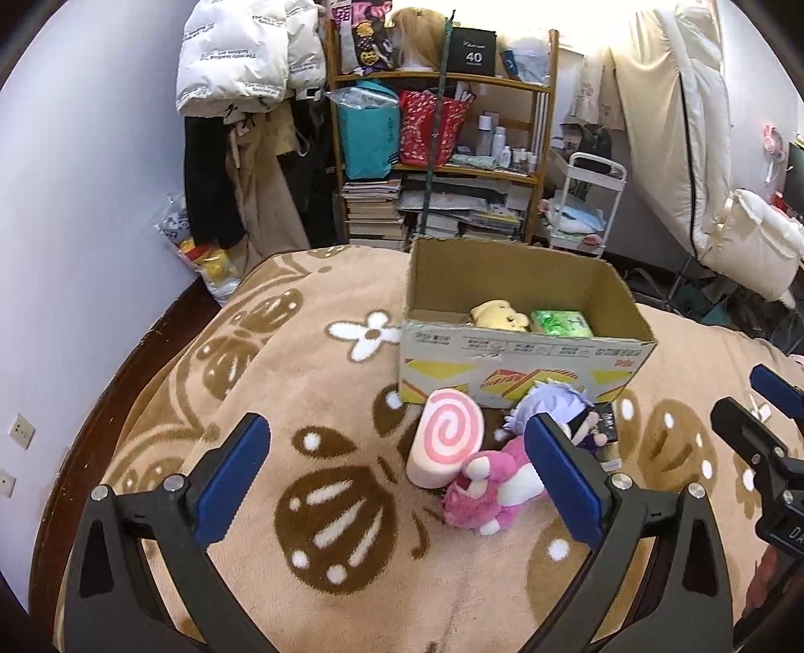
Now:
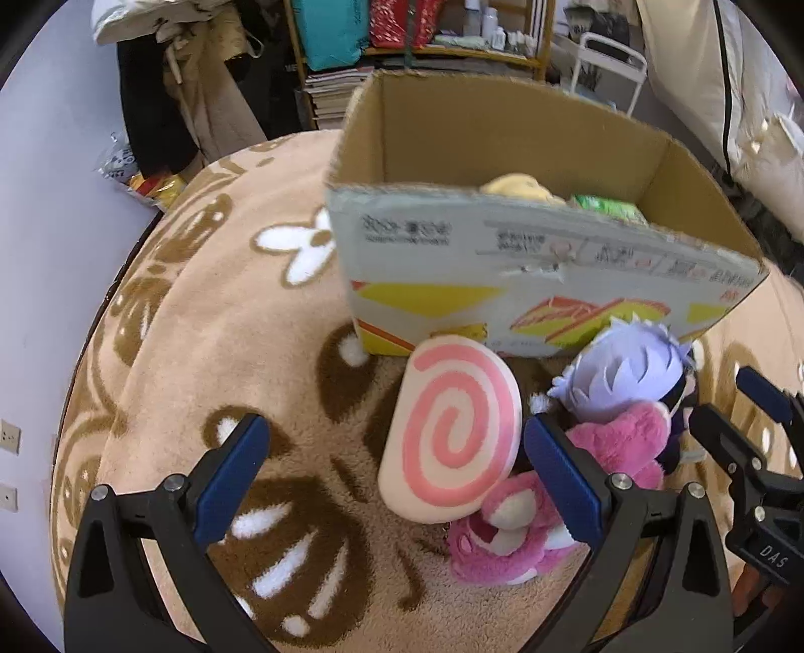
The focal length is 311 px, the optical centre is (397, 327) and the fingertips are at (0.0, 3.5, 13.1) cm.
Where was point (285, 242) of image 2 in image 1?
[348, 334]
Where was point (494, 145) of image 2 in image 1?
[483, 281]
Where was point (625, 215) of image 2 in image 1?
[568, 321]
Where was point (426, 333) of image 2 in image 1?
[437, 388]
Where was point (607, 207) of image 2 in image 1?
[556, 316]
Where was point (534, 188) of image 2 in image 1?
[505, 309]
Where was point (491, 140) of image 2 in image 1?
[481, 279]
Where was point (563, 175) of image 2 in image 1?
[528, 297]
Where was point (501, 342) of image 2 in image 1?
[476, 396]
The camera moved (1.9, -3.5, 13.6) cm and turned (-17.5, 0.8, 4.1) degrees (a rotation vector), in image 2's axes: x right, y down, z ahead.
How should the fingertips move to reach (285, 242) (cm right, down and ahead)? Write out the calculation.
Same point in image 1: (348, 334)
Lens distortion: too large to triangulate
Depth: about 22.2 cm
Right of the camera: about -8.7 cm
Down from the camera: about -6.5 cm
From the fingertips = (right, down, depth) - fingertips = (-8.7, -6.5, 22.2) - (0.0, 3.5, 13.1) = (-8.7, -10.0, 9.1) cm
If I closed now, would that point be between the fingertips? no
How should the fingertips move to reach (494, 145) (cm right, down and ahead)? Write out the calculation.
Same point in image 1: (483, 281)
Lens distortion: too large to triangulate
Depth: about 18.6 cm
Right of the camera: about 6.9 cm
Down from the camera: about -13.0 cm
From the fingertips = (right, down, depth) - fingertips = (6.9, -13.0, 18.6) - (0.0, 3.5, 13.1) = (6.9, -16.5, 5.5) cm
If I closed now, would that point be between the fingertips? no
